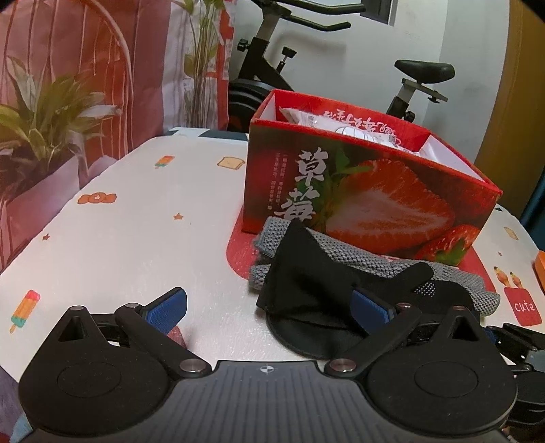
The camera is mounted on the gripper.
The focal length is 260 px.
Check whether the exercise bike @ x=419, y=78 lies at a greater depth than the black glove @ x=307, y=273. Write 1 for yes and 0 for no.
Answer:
1
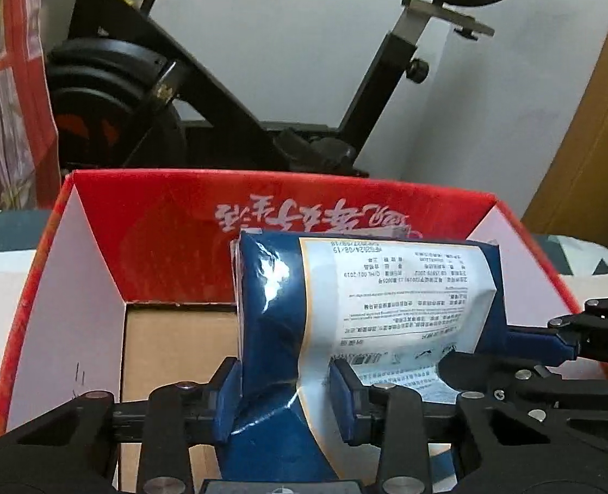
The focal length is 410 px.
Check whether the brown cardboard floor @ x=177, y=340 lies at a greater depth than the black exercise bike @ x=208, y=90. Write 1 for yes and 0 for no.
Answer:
0
